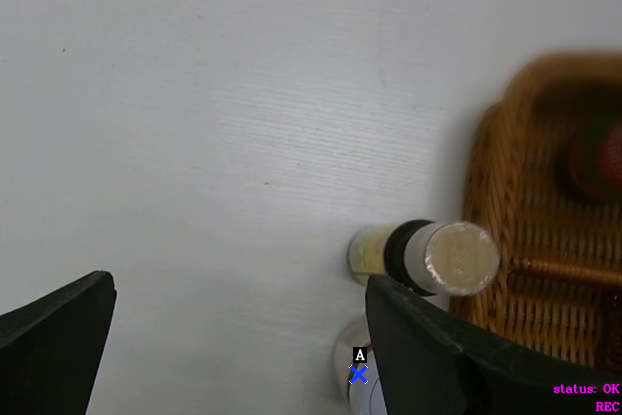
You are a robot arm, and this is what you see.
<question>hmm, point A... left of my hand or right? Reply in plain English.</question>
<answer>To line up with point A, the gripper must shift right.</answer>
